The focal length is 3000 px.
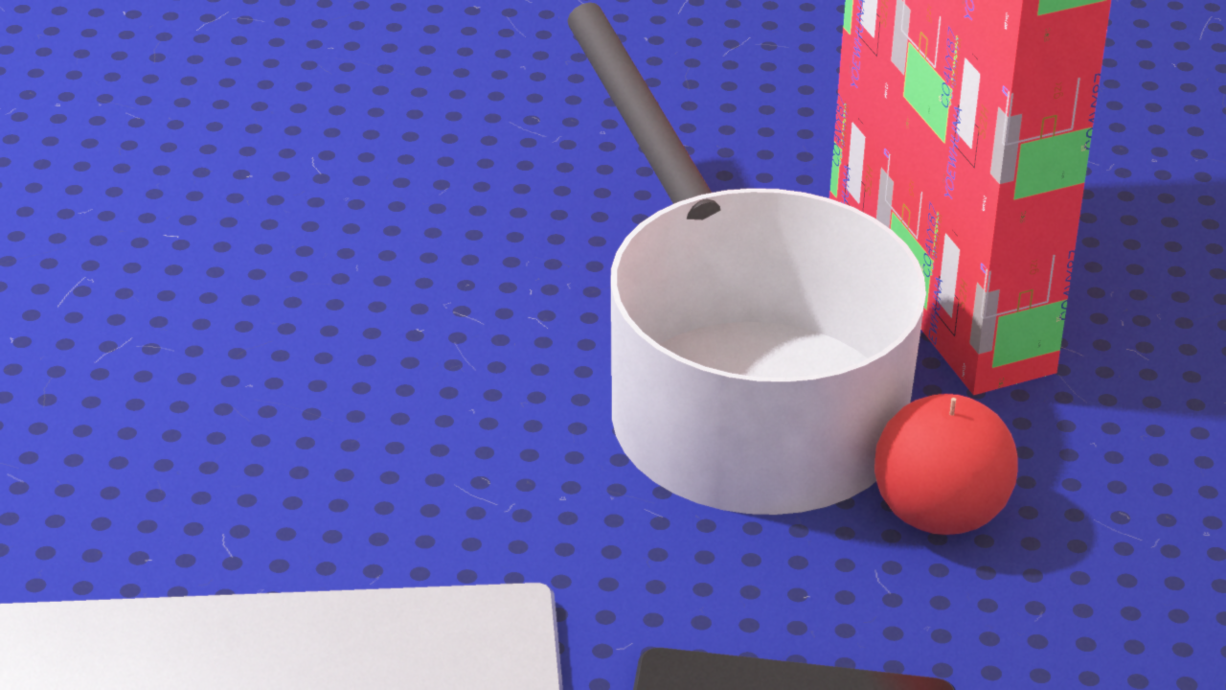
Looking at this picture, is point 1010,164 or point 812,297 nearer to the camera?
point 1010,164

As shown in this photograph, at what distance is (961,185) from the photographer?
1.647 metres

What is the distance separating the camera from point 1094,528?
1.611 m

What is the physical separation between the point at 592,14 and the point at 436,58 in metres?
0.210

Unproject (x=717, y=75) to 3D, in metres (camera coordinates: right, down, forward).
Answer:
(0.068, -0.175, 1.943)

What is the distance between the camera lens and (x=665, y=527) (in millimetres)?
1605

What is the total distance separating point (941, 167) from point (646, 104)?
0.582 ft

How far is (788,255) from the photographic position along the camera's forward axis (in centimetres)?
170.7

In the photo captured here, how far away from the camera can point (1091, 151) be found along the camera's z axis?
188.5 centimetres

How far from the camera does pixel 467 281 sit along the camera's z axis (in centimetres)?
176.9

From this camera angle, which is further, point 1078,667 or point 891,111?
point 891,111

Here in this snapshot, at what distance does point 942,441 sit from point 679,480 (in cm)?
14.8

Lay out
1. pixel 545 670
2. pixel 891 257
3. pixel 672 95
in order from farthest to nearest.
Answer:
pixel 672 95, pixel 891 257, pixel 545 670

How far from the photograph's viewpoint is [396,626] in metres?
1.525

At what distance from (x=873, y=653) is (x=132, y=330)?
1.582 ft

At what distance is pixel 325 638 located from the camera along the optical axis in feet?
4.977

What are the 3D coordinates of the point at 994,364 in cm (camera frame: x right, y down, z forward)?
(21.5, 1.1, 168.7)
